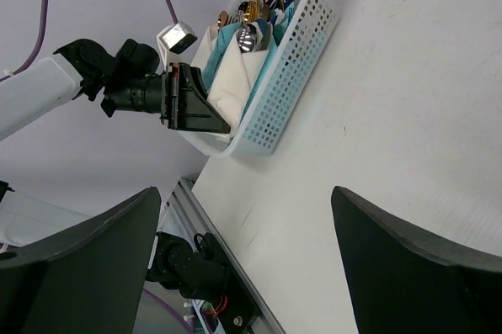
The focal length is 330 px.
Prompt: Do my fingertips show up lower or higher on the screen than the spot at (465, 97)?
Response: lower

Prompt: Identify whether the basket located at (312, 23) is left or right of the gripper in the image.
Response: right

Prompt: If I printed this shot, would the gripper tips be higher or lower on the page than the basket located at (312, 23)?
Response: lower

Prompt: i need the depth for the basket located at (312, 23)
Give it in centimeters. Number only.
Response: 50.1

